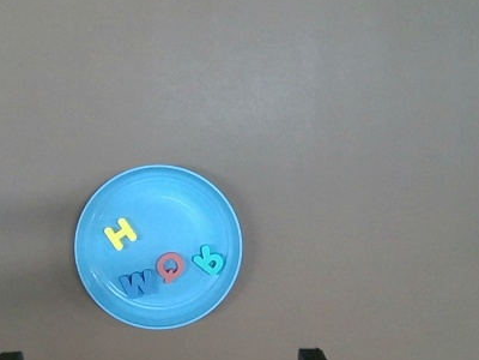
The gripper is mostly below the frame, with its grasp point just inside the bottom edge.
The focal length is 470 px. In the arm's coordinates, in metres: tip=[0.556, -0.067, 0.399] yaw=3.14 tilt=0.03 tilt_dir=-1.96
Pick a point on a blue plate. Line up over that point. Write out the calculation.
Blue plate: pixel (167, 211)
Spot straight below the gripper: (177, 206)
Gap right in the picture: about -0.013 m
Gap up in the picture: about -0.006 m
Picture right, in the arm's axes = (cos(yaw), sin(yaw)) = (cos(3.14), sin(3.14)) = (-1.000, 0.002)
Picture up, in the arm's axes = (-sin(yaw), cos(yaw)) = (-0.002, -1.000)
Move = gap right * picture right + gap up * picture up = -0.013 * (-1.000, 0.002) + (-0.006) * (-0.002, -1.000) = (0.013, 0.006) m
New position = tip + move = (0.556, -0.067) + (0.013, 0.006) = (0.569, -0.061) m
Length of the move = sqrt(0.013^2 + 0.006^2) = 0.014 m
Already lined up (within 0.02 m)? 0.014 < 0.02, so yes
